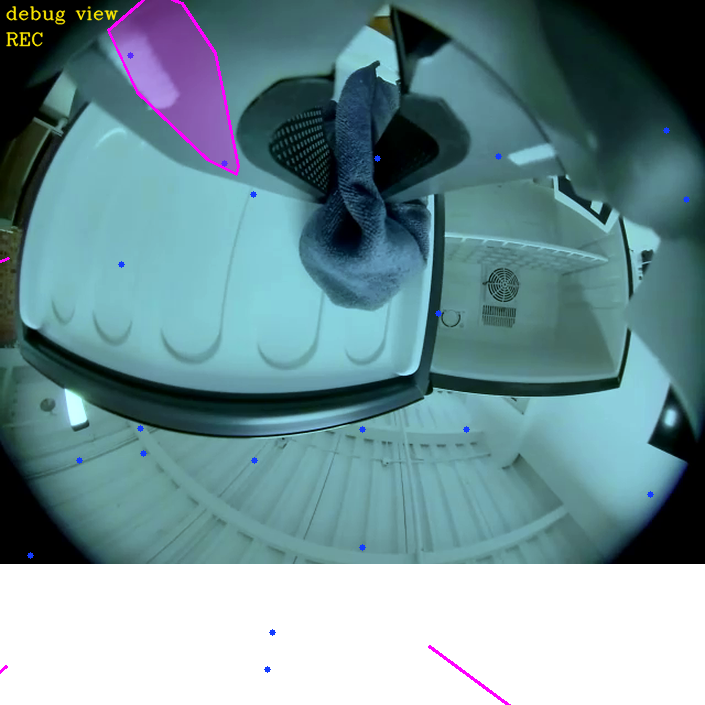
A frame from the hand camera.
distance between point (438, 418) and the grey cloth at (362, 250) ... 340.0 centimetres
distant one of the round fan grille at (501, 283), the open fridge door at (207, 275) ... the round fan grille
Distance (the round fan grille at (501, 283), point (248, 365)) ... 48.2 centimetres
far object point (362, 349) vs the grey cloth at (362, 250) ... point (362, 349)
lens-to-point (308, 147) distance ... 7.2 centimetres
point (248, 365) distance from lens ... 8.8 centimetres
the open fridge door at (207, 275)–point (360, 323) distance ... 10.8 centimetres
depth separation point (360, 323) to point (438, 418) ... 200.9 centimetres
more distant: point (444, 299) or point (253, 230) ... point (444, 299)
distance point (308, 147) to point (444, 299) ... 40.8 centimetres
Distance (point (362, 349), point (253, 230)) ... 11.6 centimetres
